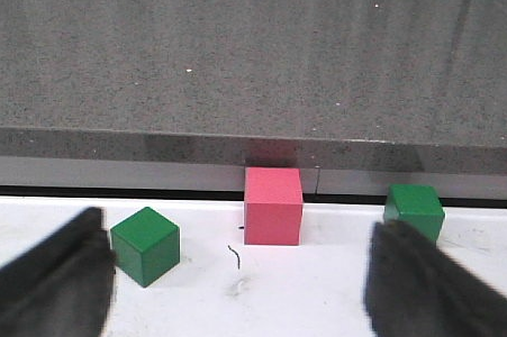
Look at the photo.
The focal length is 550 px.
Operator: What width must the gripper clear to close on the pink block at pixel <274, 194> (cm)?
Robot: 5.9
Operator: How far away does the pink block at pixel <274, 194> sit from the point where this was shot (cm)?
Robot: 57.6
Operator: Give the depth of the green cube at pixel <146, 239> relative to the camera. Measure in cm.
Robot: 52.9
